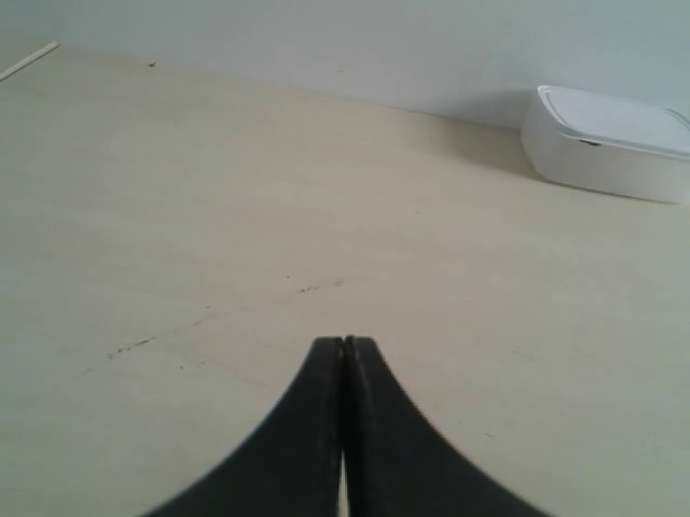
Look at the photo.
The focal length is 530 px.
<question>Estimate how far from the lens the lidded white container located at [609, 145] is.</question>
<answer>Approximately 20.8 in</answer>
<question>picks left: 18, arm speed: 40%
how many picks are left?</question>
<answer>There are 18 picks left.</answer>
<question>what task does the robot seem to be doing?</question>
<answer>unclear, no task visibly underway</answer>
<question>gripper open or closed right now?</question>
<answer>The gripper is closed, with its fingers together.</answer>
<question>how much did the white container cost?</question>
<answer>can't tell from the photo</answer>
